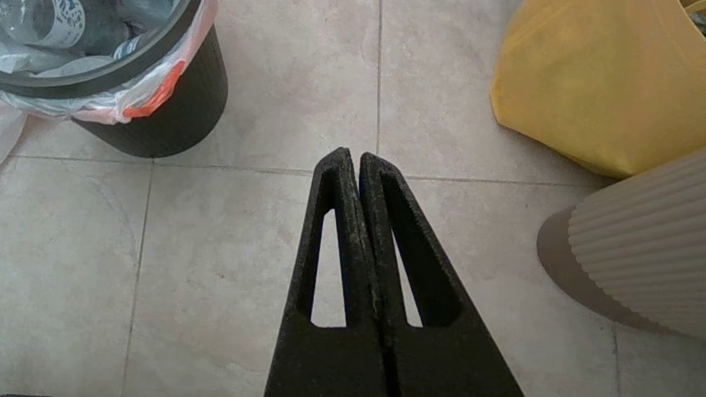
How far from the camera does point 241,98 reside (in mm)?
703

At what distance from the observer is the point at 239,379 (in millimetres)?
622

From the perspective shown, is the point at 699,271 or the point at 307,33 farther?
the point at 307,33

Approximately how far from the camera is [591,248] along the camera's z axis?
567 mm

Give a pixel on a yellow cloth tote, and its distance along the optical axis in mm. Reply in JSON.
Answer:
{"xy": [607, 44], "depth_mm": 541}

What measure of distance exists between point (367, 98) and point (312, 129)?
88 millimetres

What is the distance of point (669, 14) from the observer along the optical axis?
43.1 cm

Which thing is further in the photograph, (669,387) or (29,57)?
(669,387)

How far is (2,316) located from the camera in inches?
24.14

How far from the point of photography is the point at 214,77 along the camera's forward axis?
603 mm

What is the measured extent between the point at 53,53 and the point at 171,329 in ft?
1.145

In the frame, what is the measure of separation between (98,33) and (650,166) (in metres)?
0.615

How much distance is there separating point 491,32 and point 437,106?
0.140 metres

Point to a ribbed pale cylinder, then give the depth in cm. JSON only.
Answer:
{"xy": [703, 235], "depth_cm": 41.9}

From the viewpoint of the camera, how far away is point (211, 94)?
24.46 inches

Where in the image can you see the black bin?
(179, 109)

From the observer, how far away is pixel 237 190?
67.5 centimetres

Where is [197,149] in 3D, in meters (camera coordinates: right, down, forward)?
(-0.216, -0.067, 0.684)

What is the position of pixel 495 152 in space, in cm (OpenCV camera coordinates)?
(19.0, -6.2, 71.1)
